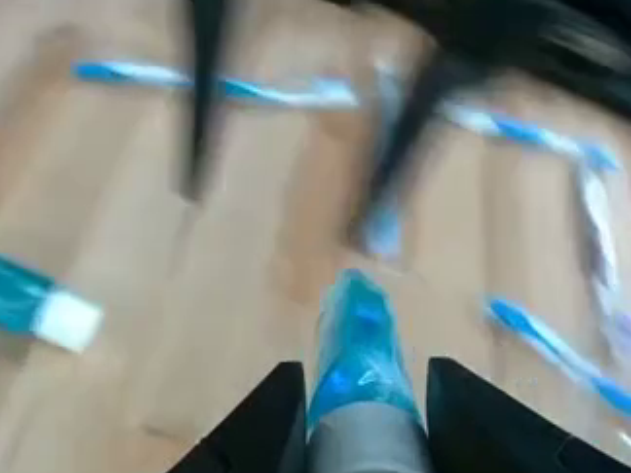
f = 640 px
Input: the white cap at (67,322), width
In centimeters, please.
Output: 2.3 cm
